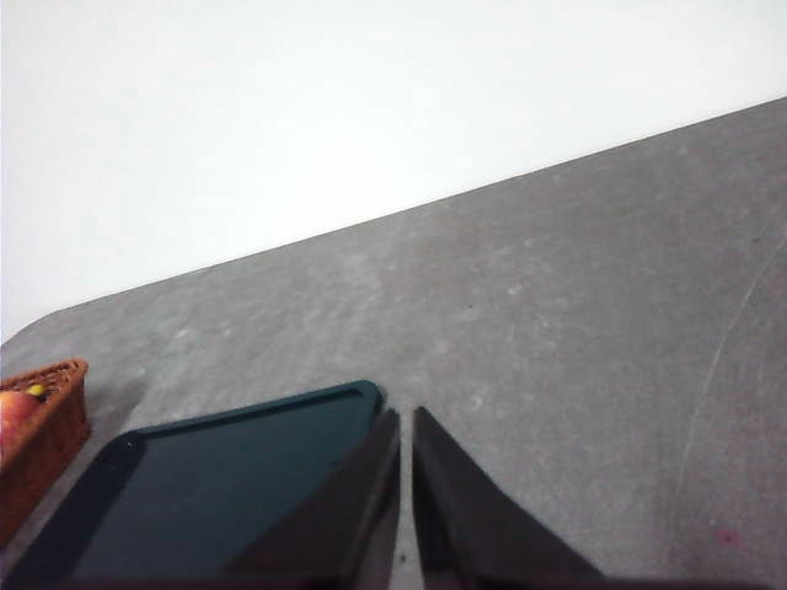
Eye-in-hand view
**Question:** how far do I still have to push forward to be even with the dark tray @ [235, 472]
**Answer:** 9.0 in from the fingertips.

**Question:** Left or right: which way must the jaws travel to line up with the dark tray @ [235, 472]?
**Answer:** Going by the photo, left.

